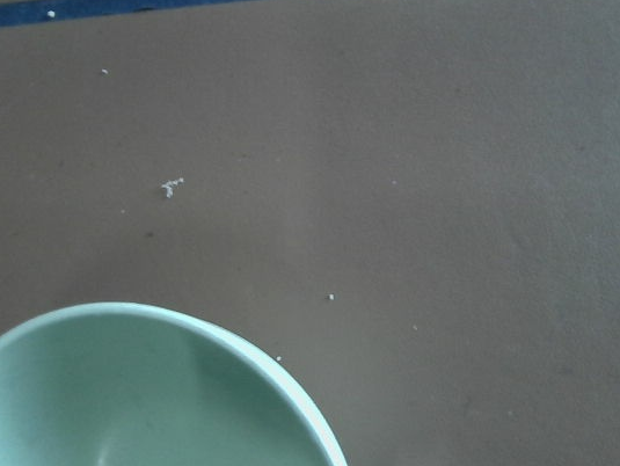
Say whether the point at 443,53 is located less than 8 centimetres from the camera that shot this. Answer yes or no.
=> No.
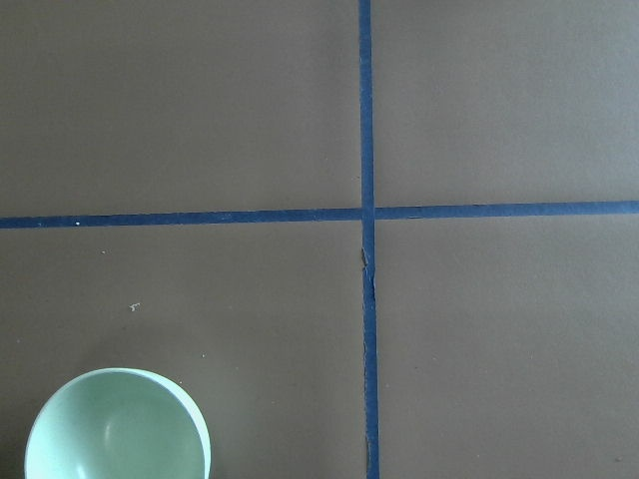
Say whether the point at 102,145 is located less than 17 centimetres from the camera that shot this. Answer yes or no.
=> No.
